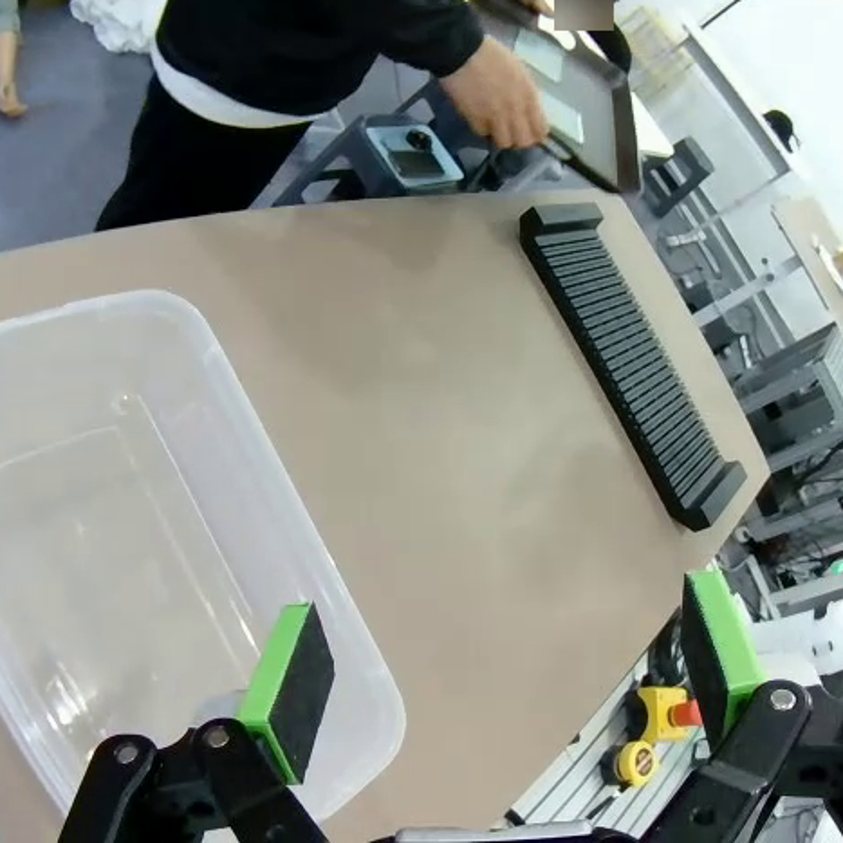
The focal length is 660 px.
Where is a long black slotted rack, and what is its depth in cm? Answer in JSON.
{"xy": [630, 354], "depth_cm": 87.8}
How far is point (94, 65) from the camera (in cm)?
162.7
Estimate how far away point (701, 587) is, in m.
0.12
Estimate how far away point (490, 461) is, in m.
0.66
